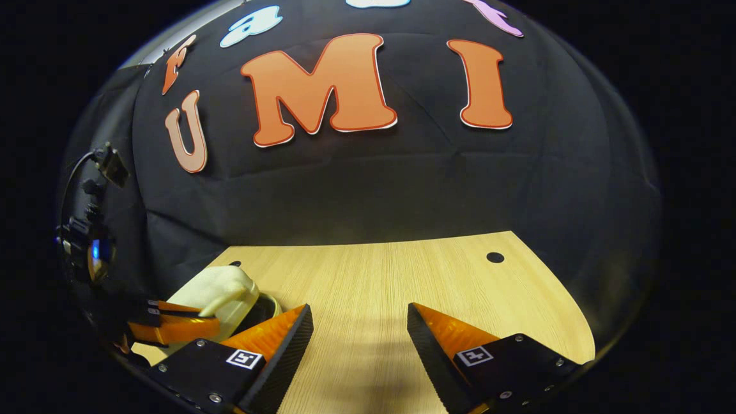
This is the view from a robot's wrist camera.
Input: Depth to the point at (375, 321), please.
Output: Its depth is about 0.356 metres.
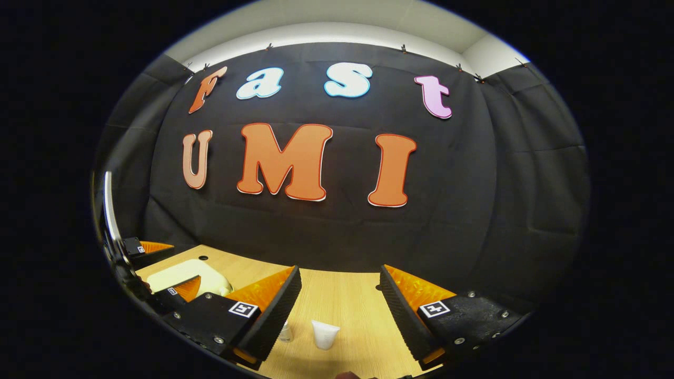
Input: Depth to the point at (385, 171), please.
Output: Its depth is about 0.596 metres.
